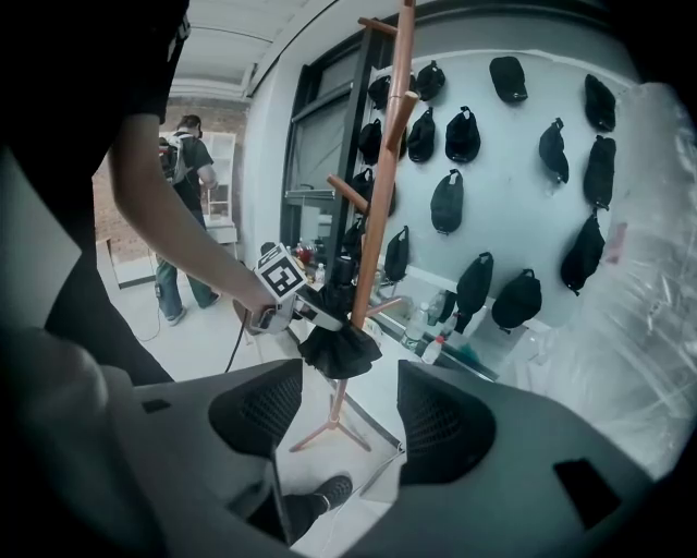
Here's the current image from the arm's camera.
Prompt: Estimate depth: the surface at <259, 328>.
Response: 0.300 m

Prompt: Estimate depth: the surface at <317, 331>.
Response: 0.336 m

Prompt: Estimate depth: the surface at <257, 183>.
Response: 1.324 m

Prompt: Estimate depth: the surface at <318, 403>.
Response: 0.837 m

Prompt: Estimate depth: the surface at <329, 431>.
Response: 0.606 m

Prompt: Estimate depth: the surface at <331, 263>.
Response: 1.116 m

